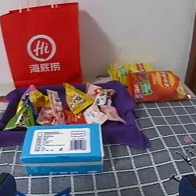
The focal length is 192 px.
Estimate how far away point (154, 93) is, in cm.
54.8
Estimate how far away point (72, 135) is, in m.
0.374
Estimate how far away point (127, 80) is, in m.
0.593
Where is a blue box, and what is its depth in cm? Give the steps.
Location: (65, 147)
Endpoints: (21, 151), (103, 147)
Size in the image = √((103 − 21)² + (151 − 147)²) = 82 px
Real size ≈ 15.5 cm
Distance = focal length × real size / size in the image = 192 × 15.5 / 82 = 36.3 cm
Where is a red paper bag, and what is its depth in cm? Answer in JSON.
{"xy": [42, 47], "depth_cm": 51.3}
